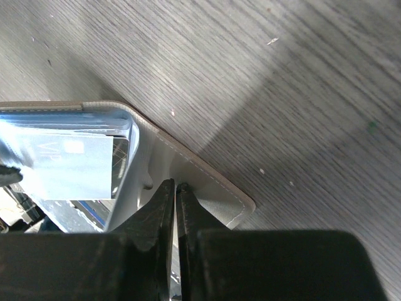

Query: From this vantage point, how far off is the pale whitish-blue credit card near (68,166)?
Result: approx. 0.15 m
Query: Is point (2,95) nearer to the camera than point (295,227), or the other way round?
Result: point (295,227)
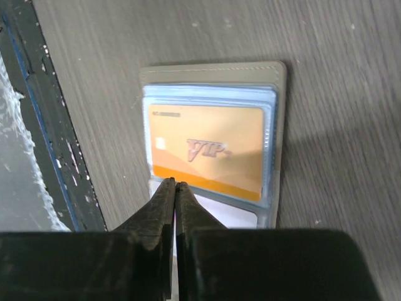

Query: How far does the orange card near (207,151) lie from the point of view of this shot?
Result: approx. 0.17 m
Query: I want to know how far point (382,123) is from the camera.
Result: approx. 0.13 m
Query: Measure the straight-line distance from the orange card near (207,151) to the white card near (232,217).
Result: approx. 0.04 m
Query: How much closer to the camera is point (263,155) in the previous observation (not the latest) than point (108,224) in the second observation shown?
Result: 0.18 m
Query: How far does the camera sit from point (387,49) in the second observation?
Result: approx. 0.12 m
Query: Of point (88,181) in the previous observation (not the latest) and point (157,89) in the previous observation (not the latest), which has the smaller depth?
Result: point (157,89) in the previous observation (not the latest)
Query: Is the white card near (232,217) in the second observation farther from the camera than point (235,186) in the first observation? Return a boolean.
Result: true
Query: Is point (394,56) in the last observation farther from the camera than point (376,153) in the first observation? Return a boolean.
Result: true
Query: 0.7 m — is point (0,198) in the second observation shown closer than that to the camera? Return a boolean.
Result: true
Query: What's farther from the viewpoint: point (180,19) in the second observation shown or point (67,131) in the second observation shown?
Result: point (67,131) in the second observation shown
